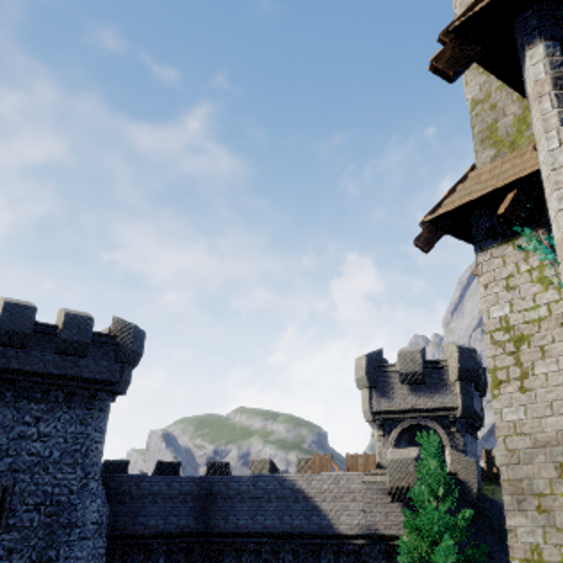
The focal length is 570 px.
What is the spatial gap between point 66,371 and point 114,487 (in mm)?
6389

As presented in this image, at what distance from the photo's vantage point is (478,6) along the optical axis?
535cm

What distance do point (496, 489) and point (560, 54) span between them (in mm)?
28435

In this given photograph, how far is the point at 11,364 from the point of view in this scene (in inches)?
1009

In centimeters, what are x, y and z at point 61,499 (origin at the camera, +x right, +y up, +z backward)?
(-910, -903, -2590)

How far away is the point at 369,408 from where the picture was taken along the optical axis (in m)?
32.2

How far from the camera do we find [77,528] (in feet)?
84.4

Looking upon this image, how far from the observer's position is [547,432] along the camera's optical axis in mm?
7401

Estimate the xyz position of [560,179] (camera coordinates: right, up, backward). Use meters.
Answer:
(2.31, 0.85, -4.44)

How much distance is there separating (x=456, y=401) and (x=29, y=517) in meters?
20.5

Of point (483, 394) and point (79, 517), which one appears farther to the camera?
point (483, 394)

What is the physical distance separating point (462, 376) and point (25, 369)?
21091mm

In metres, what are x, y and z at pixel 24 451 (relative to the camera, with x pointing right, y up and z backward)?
(-10.54, -6.91, -25.55)

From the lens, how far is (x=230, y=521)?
29.3m

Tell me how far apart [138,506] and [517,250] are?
84.3ft

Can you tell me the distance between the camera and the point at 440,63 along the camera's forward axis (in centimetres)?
527

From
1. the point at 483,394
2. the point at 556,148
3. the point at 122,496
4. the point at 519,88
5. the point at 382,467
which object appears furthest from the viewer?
the point at 483,394

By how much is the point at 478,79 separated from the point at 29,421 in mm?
23495

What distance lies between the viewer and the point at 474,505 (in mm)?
27453

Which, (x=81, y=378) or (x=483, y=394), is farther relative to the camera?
(x=483, y=394)

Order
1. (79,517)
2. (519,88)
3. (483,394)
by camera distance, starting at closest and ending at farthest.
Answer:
1. (519,88)
2. (79,517)
3. (483,394)

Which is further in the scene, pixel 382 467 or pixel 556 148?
pixel 382 467

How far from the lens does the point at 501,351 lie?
8217mm
